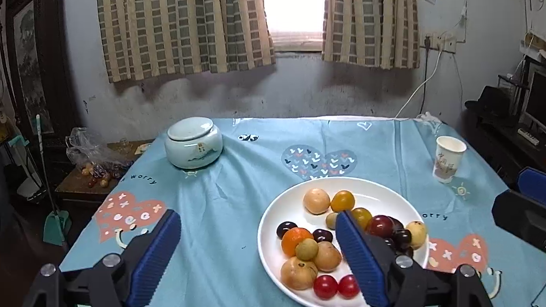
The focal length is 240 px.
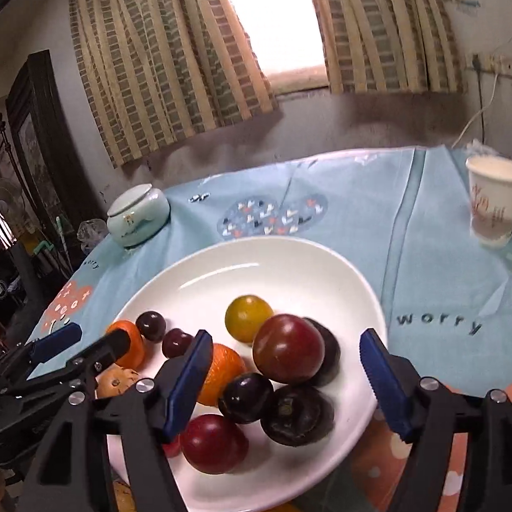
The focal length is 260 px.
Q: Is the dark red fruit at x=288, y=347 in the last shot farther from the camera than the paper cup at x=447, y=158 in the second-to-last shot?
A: no
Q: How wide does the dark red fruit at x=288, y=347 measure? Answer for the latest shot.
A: about 0.041 metres
